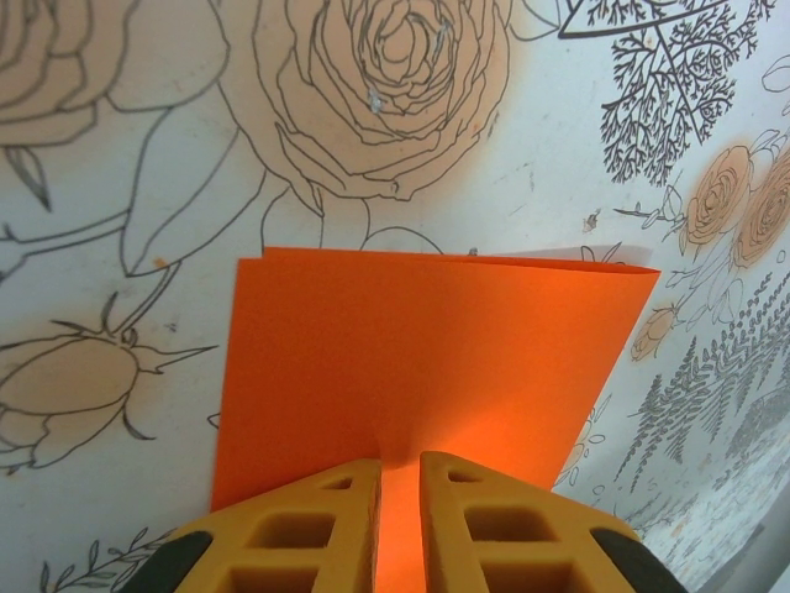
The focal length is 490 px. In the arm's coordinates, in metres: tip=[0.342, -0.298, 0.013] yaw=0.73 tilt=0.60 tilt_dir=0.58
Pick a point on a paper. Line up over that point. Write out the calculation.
Paper: pixel (432, 358)
Where the gripper would land: (393, 470)
Error right in the picture ~ 0.009 m
Error up in the picture ~ 0.025 m
Picture right, in the arm's axes = (cos(yaw), sin(yaw)) = (cos(0.73), sin(0.73)) = (0.745, 0.667)
Picture up, in the arm's axes = (-sin(yaw), cos(yaw)) = (-0.667, 0.745)
Move = error right * picture right + error up * picture up = 0.009 * (0.745, 0.667) + 0.025 * (-0.667, 0.745) = (-0.010, 0.025) m
New position = tip + move = (0.342, -0.298) + (-0.010, 0.025) = (0.332, -0.273) m
Length of the move = sqrt((-0.010)**2 + 0.025**2) = 0.027 m
Already lined up (within 0.02 m)? 0.027 >= 0.02, so no
